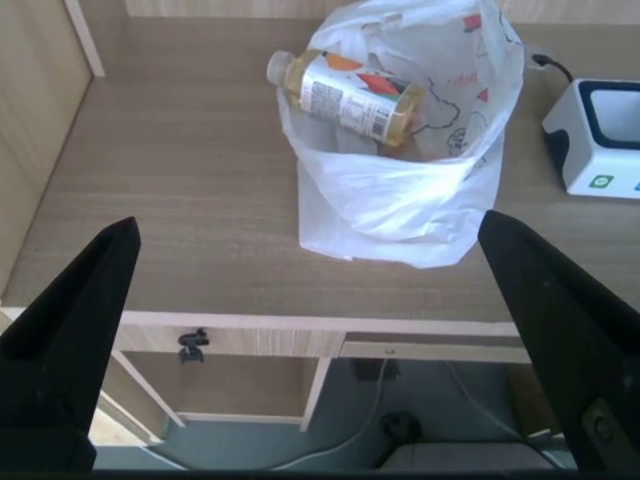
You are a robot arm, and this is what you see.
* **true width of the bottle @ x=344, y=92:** 65 millimeters
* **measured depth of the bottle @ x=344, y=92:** 456 millimeters
